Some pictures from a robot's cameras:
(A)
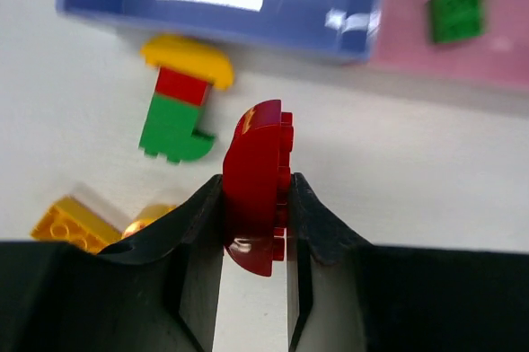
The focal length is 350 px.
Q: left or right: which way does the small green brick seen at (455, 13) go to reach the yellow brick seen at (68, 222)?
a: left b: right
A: a
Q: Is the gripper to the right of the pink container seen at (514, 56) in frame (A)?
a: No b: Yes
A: a
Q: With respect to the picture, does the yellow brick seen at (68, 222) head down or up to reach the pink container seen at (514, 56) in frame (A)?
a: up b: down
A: a
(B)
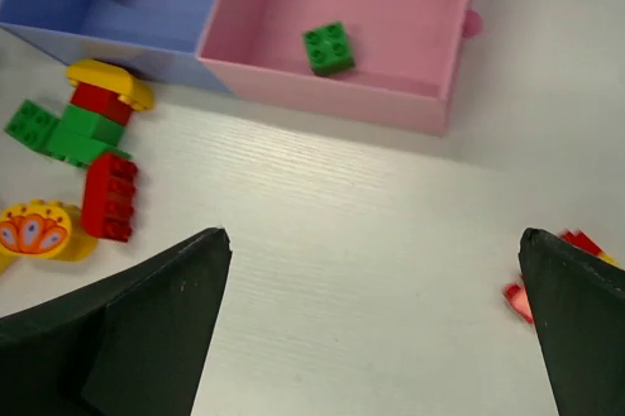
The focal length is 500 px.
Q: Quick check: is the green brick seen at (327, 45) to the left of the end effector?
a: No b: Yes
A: b
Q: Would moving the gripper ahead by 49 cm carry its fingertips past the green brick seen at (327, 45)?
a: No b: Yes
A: b
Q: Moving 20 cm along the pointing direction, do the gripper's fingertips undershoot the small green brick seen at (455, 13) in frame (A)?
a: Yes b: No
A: b
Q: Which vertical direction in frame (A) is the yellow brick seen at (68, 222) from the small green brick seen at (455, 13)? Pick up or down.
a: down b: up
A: a
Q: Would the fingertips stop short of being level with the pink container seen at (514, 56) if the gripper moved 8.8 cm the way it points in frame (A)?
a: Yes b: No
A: a
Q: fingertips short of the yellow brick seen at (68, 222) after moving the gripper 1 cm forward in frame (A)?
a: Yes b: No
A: a
